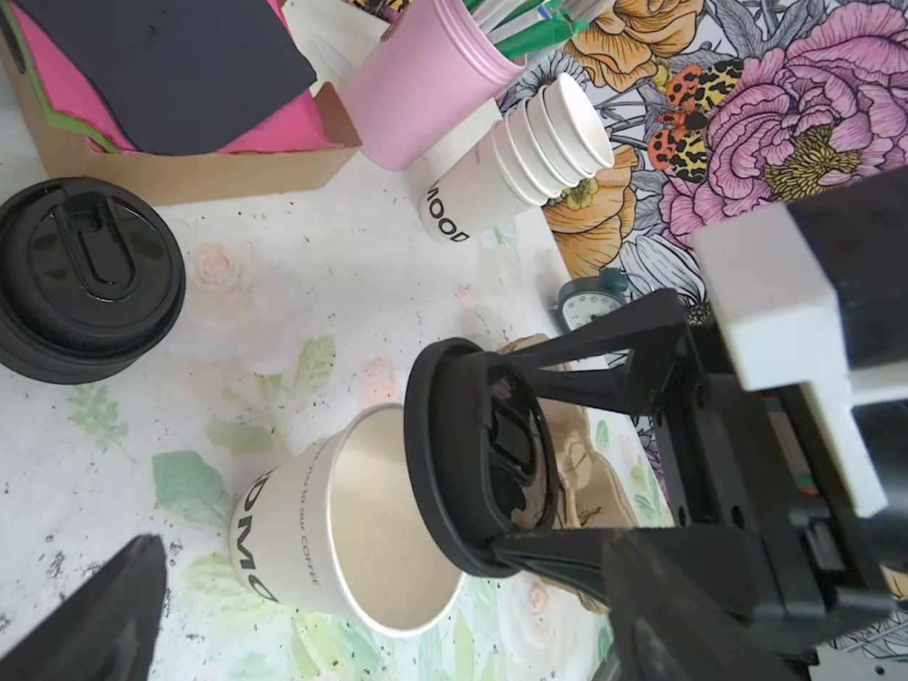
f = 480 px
1. If I want to set a napkin beside the black lid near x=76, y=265 on the side facing the white paper cup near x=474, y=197, which side of the black lid is that in the image, right or left?
(A) left
(B) right
B
2. Which side of the white paper cup, right or left in the image, would need padding to protect it from a sideways knock against the black lid?
(A) right
(B) left
B
3. If the camera's near clipping plane were pushed steadily outward, which of the white paper cup or the black lid would get clipped first?
(A) the white paper cup
(B) the black lid
B
